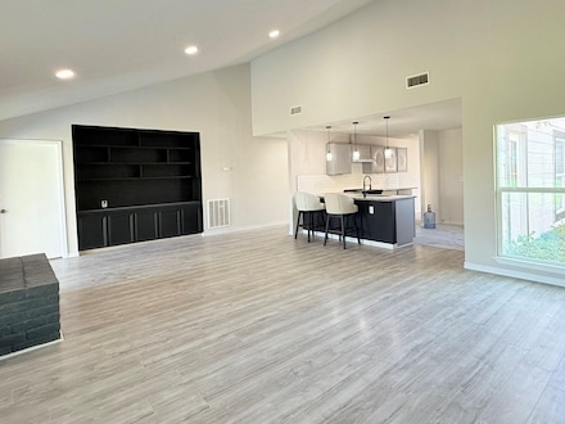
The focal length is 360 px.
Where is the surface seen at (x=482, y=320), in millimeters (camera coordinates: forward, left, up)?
(3203, -1839, -979)

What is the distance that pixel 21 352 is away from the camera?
3.27 meters

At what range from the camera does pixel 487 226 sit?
445 centimetres

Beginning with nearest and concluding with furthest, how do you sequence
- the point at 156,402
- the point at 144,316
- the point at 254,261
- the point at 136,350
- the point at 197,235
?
the point at 156,402, the point at 136,350, the point at 144,316, the point at 254,261, the point at 197,235

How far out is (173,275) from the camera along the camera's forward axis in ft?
17.4

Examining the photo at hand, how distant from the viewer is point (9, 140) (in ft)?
20.4

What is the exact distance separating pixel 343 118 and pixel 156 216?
175 inches

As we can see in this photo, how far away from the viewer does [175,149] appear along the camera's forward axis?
322 inches

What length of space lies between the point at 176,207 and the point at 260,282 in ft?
13.4

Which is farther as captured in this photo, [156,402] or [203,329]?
[203,329]

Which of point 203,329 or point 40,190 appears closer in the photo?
point 203,329

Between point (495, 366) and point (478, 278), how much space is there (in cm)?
214

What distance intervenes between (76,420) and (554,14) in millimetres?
5462

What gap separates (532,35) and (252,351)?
4421mm

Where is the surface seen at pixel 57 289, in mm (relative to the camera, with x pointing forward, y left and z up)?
(3343, 1876, -630)

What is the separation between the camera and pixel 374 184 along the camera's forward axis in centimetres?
942

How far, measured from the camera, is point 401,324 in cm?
324

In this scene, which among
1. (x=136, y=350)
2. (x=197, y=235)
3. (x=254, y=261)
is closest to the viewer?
(x=136, y=350)

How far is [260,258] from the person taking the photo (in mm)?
5995

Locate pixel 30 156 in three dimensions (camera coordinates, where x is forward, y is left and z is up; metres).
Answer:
(6.45, 4.18, 0.99)

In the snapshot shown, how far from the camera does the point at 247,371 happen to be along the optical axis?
270 cm

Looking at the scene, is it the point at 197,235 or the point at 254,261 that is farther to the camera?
the point at 197,235

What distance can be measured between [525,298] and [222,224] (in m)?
6.57
